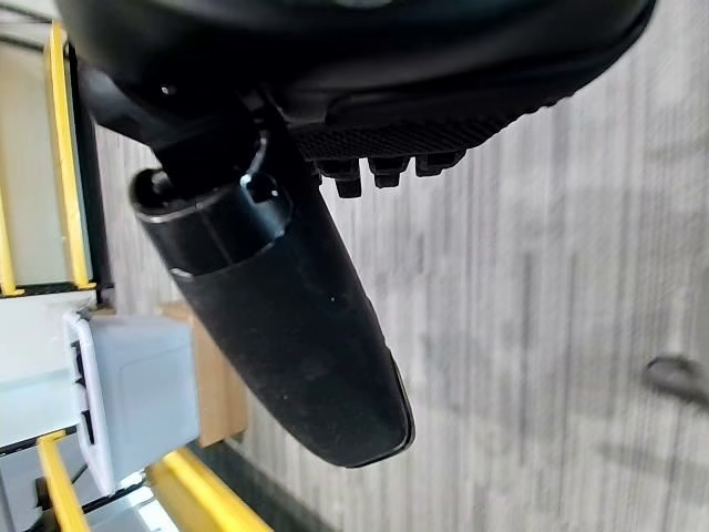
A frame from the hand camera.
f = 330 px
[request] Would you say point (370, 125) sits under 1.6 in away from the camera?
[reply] No.
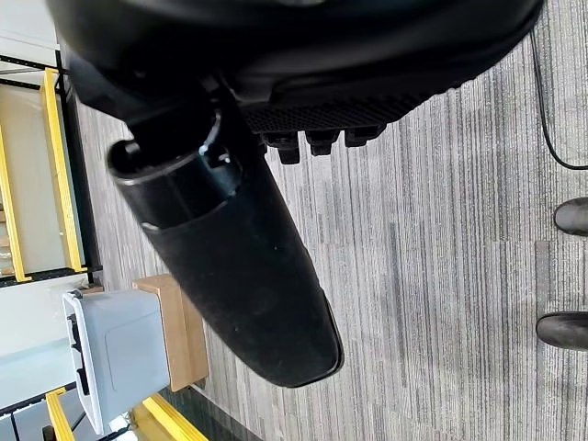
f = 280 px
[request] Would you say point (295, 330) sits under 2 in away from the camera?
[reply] No.
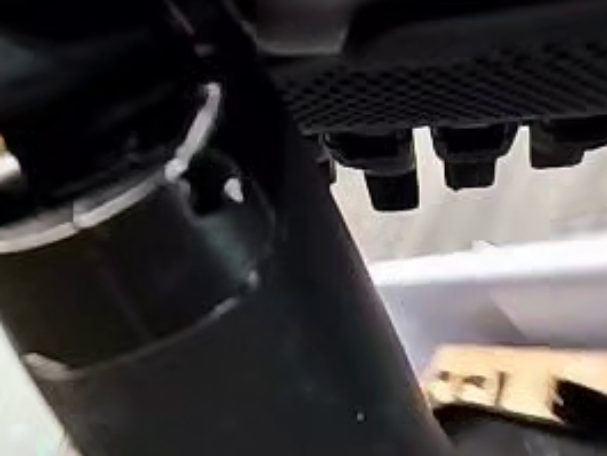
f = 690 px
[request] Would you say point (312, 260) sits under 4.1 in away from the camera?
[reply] Yes.
